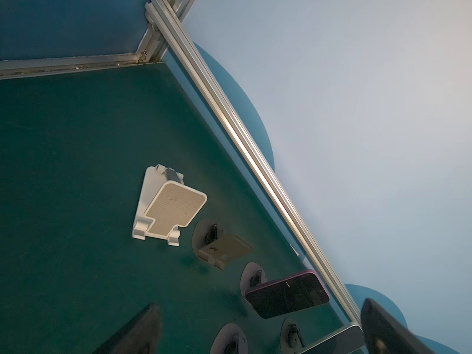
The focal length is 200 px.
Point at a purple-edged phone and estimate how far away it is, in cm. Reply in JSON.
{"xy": [291, 294], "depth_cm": 34.7}
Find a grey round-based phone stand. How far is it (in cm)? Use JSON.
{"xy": [232, 334], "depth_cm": 35.8}
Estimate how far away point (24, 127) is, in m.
0.23
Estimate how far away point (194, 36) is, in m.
0.40
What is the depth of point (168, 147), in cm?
37.4
